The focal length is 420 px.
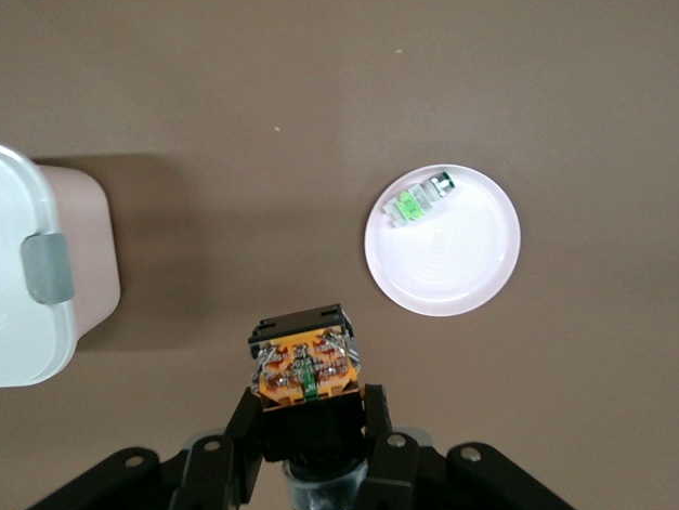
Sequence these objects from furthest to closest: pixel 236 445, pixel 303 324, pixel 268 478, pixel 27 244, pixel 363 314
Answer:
pixel 268 478 > pixel 363 314 > pixel 27 244 > pixel 303 324 > pixel 236 445

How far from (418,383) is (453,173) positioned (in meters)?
0.275

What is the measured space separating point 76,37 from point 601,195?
653 millimetres

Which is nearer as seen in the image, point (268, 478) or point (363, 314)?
point (363, 314)

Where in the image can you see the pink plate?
(454, 271)

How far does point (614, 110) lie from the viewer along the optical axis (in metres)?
0.478

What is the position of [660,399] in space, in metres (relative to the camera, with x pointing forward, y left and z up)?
(0.540, -0.418, -0.188)

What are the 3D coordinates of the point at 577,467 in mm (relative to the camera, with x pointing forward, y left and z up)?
(565, -325, -290)

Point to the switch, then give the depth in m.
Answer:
(305, 364), 0.149 m

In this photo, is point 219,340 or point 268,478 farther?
point 268,478

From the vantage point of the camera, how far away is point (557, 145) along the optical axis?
1.604 ft

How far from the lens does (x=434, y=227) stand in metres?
0.512

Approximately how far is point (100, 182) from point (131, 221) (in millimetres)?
61

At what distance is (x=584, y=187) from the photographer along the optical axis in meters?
0.496

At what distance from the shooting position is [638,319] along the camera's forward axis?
0.522m

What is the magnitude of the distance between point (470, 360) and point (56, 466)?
60.8 cm

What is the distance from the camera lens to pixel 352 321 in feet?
1.776

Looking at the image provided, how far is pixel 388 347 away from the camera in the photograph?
1.791 feet

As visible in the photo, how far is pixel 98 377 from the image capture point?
1.888 ft
